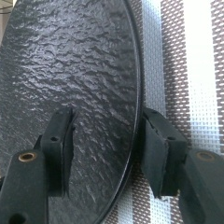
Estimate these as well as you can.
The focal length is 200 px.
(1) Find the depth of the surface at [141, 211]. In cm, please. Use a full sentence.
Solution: The surface at [141, 211] appears at a camera distance of 11.3 cm.
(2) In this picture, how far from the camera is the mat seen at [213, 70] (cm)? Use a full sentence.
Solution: The mat seen at [213, 70] lies at roughly 9.1 cm from the camera.
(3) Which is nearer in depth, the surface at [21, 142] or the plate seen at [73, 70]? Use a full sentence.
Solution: Depth-wise, of the surface at [21, 142] and the plate seen at [73, 70], the nearer is the plate seen at [73, 70].
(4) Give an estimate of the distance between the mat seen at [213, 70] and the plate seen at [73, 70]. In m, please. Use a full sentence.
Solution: The actual distance between the mat seen at [213, 70] and the plate seen at [73, 70] is close to 0.076 m.
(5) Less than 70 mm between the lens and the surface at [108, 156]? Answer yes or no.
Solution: no
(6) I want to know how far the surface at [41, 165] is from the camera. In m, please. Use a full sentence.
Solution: The camera sees the surface at [41, 165] at a depth of 0.063 m.
